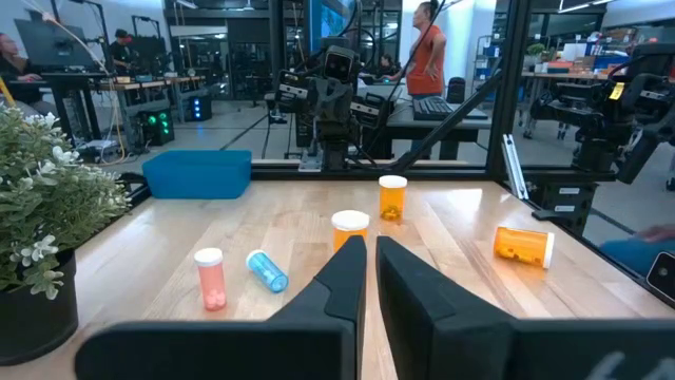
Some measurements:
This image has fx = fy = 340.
With the gripper at the image centre, which of its sides is less likely to bump the teal bin seen at (x=188, y=174), left or right? right
A tight bounding box around the small orange medicine bottle seen at (x=523, y=246) must grow to also include the light blue bottle seen at (x=268, y=272). Which side edge has to be pushed outward, the left or right one? left
To carry the light blue bottle seen at (x=268, y=272) over to the small orange medicine bottle seen at (x=523, y=246), should the arm head toward the right side of the frame? yes
Splitting the image down the middle and listing items per half, on which half's list, right or left, does the teal bin seen at (x=188, y=174) appear? left
